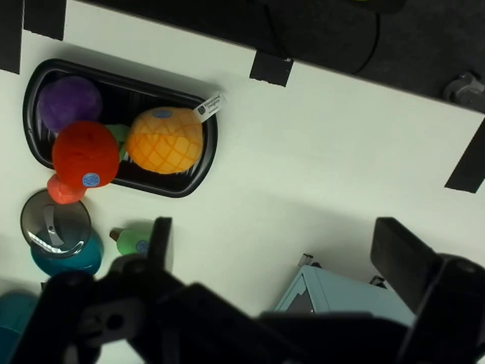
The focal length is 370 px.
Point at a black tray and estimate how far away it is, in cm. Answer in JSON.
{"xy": [131, 95], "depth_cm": 49.4}
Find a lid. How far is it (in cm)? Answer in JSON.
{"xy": [48, 216], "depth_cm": 55.4}
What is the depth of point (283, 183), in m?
0.554
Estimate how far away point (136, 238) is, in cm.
56.7
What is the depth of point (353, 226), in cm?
58.6
